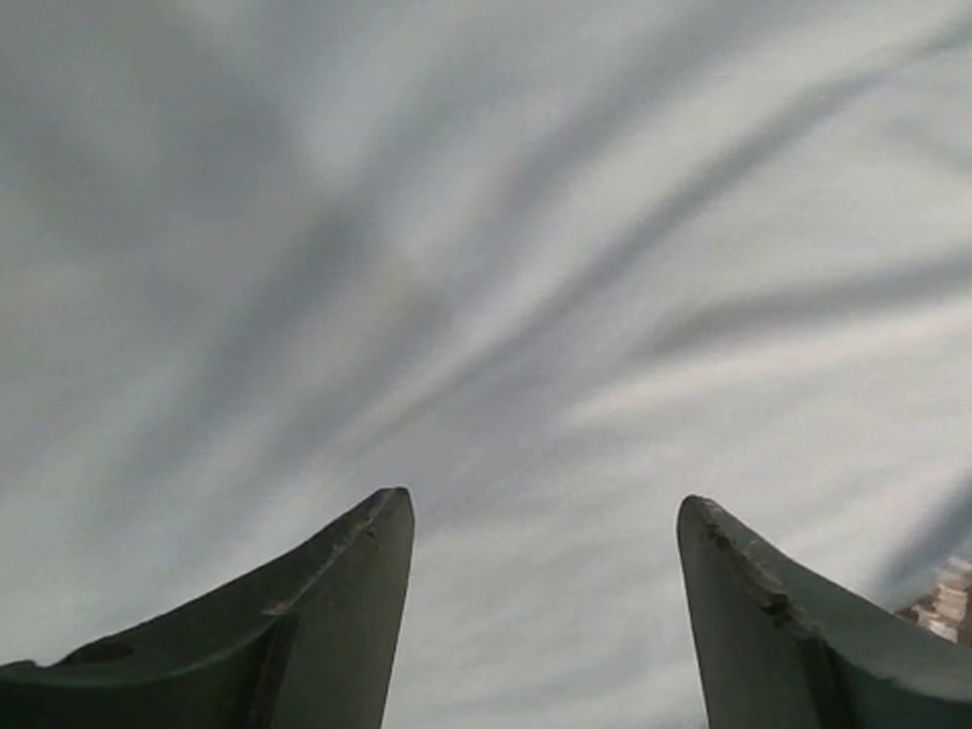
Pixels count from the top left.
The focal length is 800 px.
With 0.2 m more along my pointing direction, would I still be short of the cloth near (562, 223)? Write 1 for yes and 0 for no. 0
